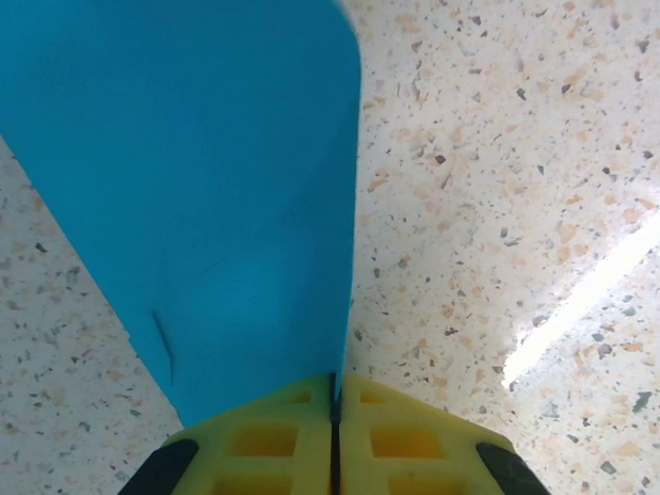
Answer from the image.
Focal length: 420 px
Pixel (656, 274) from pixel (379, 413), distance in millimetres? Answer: 70 millimetres
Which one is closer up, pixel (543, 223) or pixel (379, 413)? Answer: Pixel (379, 413)
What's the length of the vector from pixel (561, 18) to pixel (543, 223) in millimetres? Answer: 44 millimetres
